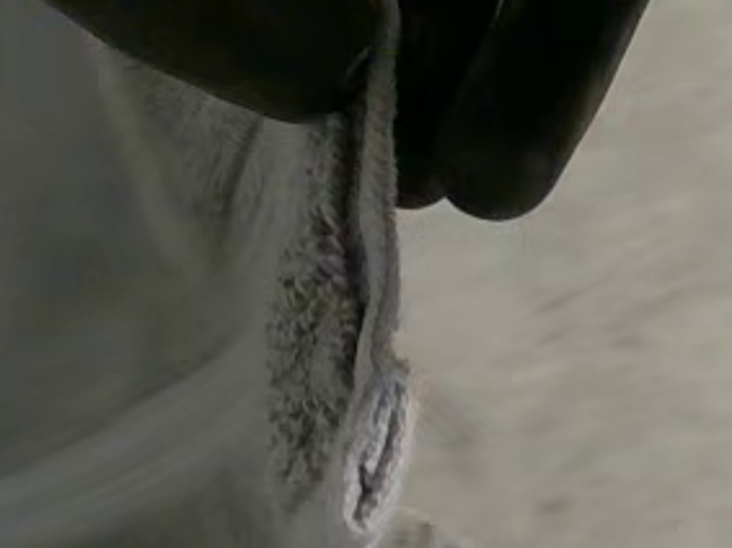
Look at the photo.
estimated 3D distance, the towel seen at (76, 425) to the spot at pixel (482, 430) (mm) ... 222
camera distance the spot at pixel (655, 24) minus the spot at pixel (534, 448) (mm) ... 93
the towel seen at (76, 425) depth estimate (mm) ... 573
the spot at pixel (598, 500) distance from viewpoint (mm) ... 570
